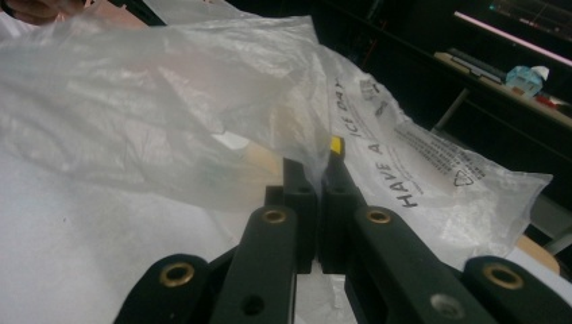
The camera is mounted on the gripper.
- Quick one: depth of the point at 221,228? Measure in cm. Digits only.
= 25.4
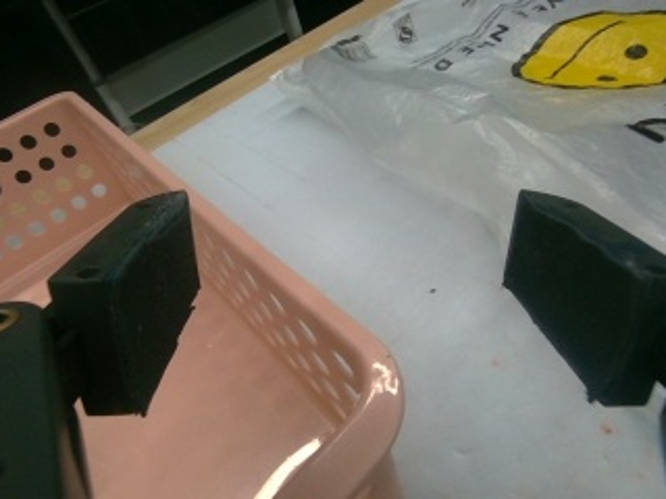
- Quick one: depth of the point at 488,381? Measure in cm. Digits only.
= 17.2
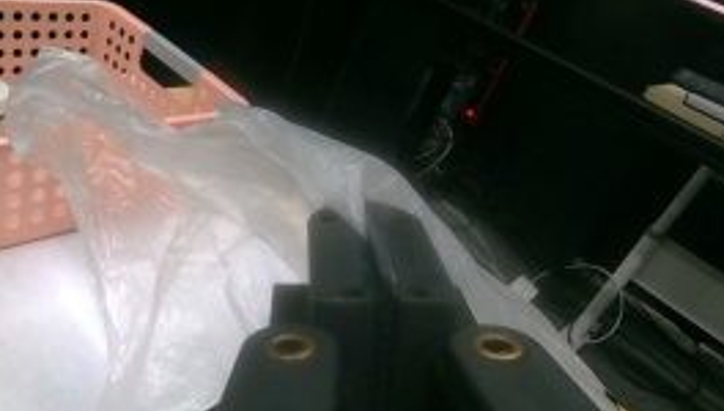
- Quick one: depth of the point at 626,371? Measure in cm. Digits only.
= 164.9
